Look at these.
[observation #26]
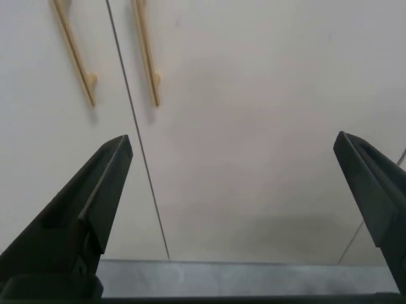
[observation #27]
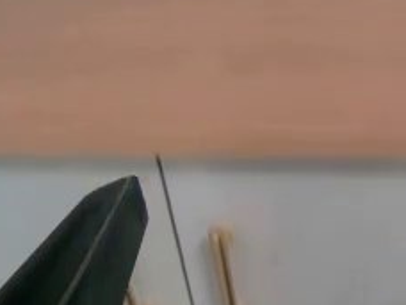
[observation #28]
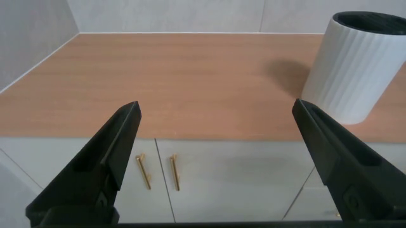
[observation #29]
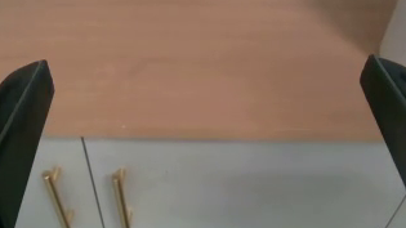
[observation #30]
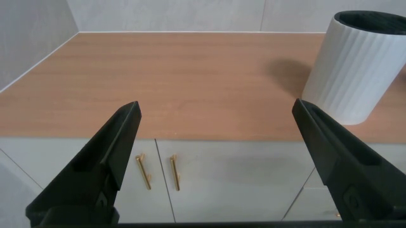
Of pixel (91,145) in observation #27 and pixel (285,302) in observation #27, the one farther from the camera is pixel (285,302) in observation #27.
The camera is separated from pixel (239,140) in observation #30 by 42.2 centimeters.
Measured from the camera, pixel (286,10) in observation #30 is 79.2 centimeters away.
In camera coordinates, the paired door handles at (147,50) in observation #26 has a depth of 28.8 centimeters.
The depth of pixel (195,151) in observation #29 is 45.3 centimeters.
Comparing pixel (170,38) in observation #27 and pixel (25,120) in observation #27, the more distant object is pixel (170,38) in observation #27.
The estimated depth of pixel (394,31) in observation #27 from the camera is 44.9 centimeters.
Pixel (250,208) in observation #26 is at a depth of 48.1 centimeters.
